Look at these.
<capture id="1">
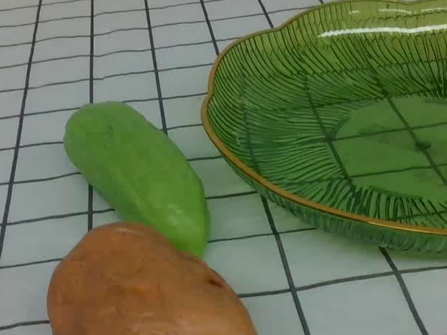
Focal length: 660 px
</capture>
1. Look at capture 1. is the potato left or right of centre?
left
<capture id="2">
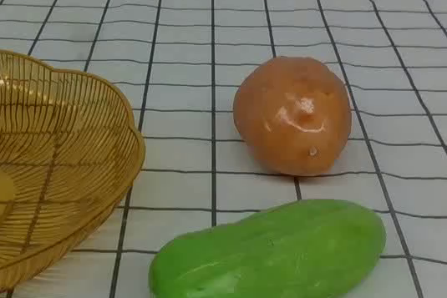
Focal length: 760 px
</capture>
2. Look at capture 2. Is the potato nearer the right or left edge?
right
